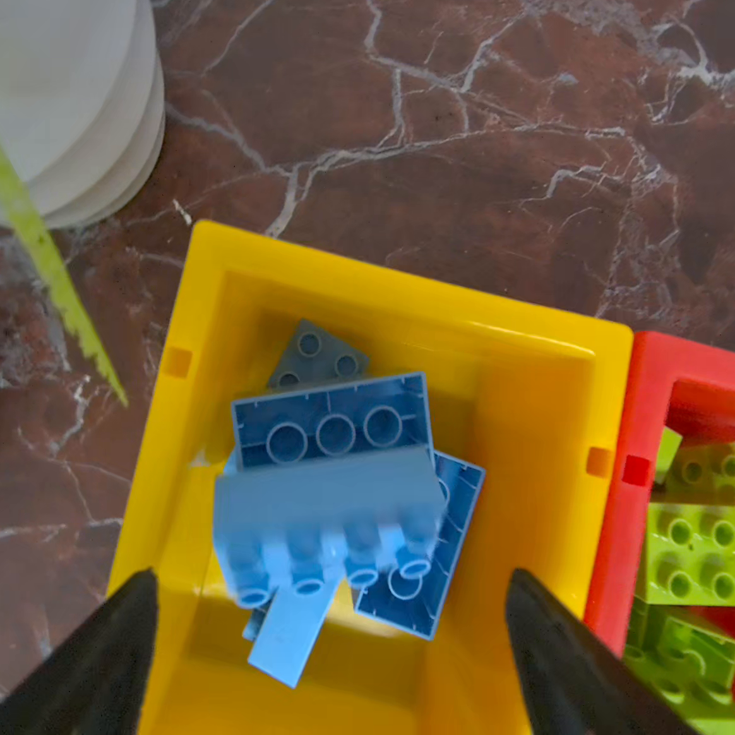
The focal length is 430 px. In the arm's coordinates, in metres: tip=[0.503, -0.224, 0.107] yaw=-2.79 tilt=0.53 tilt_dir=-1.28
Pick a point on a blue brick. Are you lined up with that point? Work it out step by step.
Blue brick: pixel (322, 525)
Spot straight below the gripper: (324, 568)
Offset right in the picture ≈ -0.001 m
Offset up in the picture ≈ 0.012 m
Picture right, in the arm's axes = (cos(yaw), sin(yaw)) = (cos(-2.79), sin(-2.79)) = (-0.939, -0.344)
Picture up, in the arm's axes = (-sin(yaw), cos(yaw)) = (0.344, -0.939)
Move = offset right * picture right + offset up * picture up = -0.001 * (-0.939, -0.344) + 0.012 * (0.344, -0.939) = (0.005, -0.011) m
Target = tip + move = (0.503, -0.224) + (0.005, -0.011) = (0.508, -0.235) m
Distance to move = sqrt(0.005^2 + (-0.011)^2) = 0.012 m
Lined up (within 0.02 m)? 0.012 < 0.02, so yes
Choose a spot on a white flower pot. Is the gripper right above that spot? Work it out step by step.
White flower pot: pixel (44, 44)
Spot straight below the gripper: (324, 568)
Offset right in the picture ≈ -0.061 m
Offset up in the picture ≈ 0.114 m
Picture right, in the arm's axes = (cos(yaw), sin(yaw)) = (cos(-2.79), sin(-2.79)) = (-0.939, -0.344)
Picture up, in the arm's axes = (-sin(yaw), cos(yaw)) = (0.344, -0.939)
Move = offset right * picture right + offset up * picture up = -0.061 * (-0.939, -0.344) + 0.114 * (0.344, -0.939) = (0.096, -0.086) m
Target = tip + move = (0.503, -0.224) + (0.096, -0.086) = (0.599, -0.310) m
Distance to move = sqrt(0.096^2 + (-0.086)^2) = 0.129 m
Lined up (within 0.02 m)? 0.129 >= 0.02, so no
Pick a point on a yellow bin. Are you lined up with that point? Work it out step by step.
Yellow bin: pixel (532, 405)
Spot straight below the gripper: (324, 568)
Offset right in the picture ≈ 0.071 m
Offset up in the picture ≈ 0.038 m
Picture right, in the arm's axes = (cos(yaw), sin(yaw)) = (cos(-2.79), sin(-2.79)) = (-0.939, -0.344)
Picture up, in the arm's axes = (-sin(yaw), cos(yaw)) = (0.344, -0.939)
Move = offset right * picture right + offset up * picture up = 0.071 * (-0.939, -0.344) + 0.038 * (0.344, -0.939) = (-0.054, -0.060) m
Target = tip + move = (0.503, -0.224) + (-0.054, -0.060) = (0.449, -0.284) m
Distance to move = sqrt((-0.054)^2 + (-0.060)^2) = 0.081 m
Lined up (within 0.02 m)? 0.081 >= 0.02, so no
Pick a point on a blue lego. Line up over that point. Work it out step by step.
Blue lego: pixel (406, 599)
Spot straight below the gripper: (324, 568)
Offset right in the picture ≈ 0.030 m
Offset up in the picture ≈ -0.027 m
Picture right, in the arm's axes = (cos(yaw), sin(yaw)) = (cos(-2.79), sin(-2.79)) = (-0.939, -0.344)
Picture up, in the arm's axes = (-sin(yaw), cos(yaw)) = (0.344, -0.939)
Move = offset right * picture right + offset up * picture up = 0.030 * (-0.939, -0.344) + (-0.027) * (0.344, -0.939) = (-0.037, 0.015) m
Target = tip + move = (0.503, -0.224) + (-0.037, 0.015) = (0.466, -0.209) m
Distance to move = sqrt((-0.037)^2 + 0.015^2) = 0.040 m
Lined up before the move (within 0.02 m)? 0.040 >= 0.02, so no
